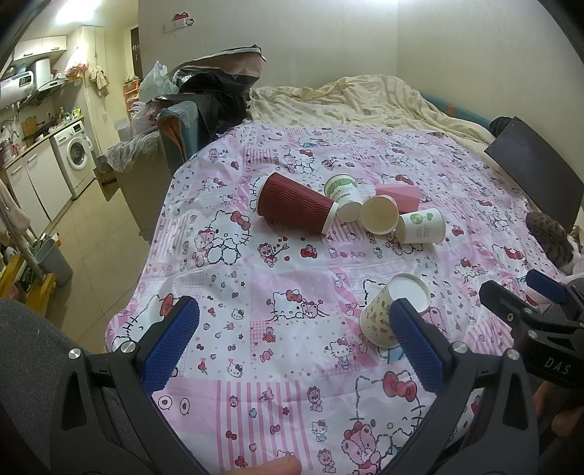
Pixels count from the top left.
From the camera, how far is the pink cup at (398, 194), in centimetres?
42.4 centimetres
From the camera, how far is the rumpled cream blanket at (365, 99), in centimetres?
127.7 centimetres
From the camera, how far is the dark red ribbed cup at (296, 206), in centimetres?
36.6 centimetres
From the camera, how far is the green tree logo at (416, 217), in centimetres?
35.1 centimetres
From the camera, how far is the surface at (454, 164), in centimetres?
66.0 centimetres
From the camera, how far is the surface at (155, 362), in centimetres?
6.2 centimetres
